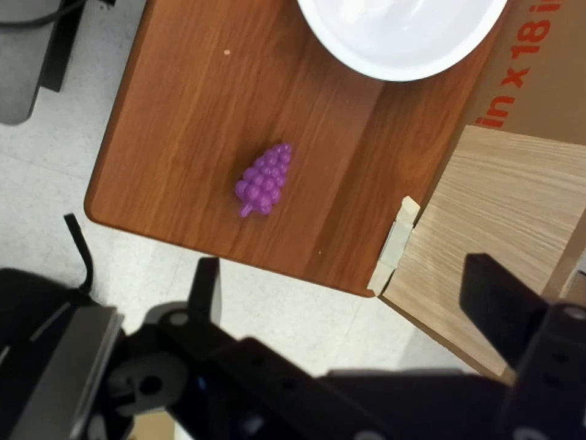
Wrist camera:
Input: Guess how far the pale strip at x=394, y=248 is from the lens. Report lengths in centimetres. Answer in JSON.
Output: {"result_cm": 52.8}
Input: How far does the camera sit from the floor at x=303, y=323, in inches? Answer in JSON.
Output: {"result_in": 54.7}
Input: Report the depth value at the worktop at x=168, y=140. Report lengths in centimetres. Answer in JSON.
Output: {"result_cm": 41.3}
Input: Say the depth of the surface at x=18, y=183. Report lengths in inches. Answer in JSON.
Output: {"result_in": 40.6}
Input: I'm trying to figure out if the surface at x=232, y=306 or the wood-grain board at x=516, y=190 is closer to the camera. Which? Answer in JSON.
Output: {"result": "wood-grain board at x=516, y=190"}
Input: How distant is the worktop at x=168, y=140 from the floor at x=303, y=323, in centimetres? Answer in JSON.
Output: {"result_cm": 106.4}
